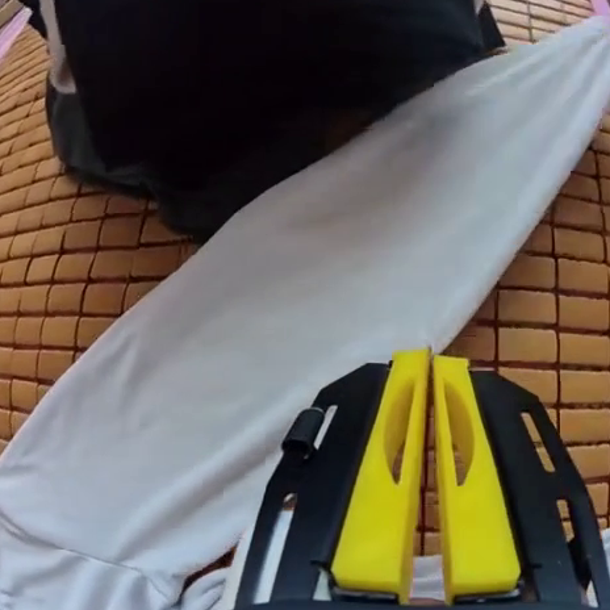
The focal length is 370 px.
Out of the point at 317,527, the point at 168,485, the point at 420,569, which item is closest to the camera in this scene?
the point at 317,527

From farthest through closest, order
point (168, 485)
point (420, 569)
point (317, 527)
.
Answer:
point (168, 485), point (420, 569), point (317, 527)

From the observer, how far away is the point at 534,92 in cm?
20.2

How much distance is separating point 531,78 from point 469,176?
10.0 centimetres

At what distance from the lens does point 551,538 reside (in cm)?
4.9

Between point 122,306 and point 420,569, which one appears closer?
point 420,569

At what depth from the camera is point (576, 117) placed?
7.34 inches

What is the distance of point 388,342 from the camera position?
0.636 feet

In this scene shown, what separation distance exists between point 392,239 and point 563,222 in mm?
118

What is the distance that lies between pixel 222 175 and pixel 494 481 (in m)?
0.223

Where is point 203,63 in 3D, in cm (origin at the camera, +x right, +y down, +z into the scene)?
(-6.0, -11.9, 17.1)

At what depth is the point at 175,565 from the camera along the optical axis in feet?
0.624

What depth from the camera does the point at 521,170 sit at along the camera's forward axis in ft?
0.640

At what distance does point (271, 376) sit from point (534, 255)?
175 millimetres

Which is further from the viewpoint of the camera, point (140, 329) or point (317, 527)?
point (140, 329)

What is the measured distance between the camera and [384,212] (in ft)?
0.710

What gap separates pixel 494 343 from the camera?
0.191 m

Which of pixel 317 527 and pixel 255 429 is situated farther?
pixel 255 429

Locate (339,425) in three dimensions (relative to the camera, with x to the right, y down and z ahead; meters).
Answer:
(0.008, 0.030, 0.089)

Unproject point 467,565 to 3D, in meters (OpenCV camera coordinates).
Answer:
(0.026, 0.047, 0.051)

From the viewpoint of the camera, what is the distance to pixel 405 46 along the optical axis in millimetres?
182

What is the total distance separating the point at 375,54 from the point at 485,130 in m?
0.087

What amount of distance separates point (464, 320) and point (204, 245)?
15.9cm
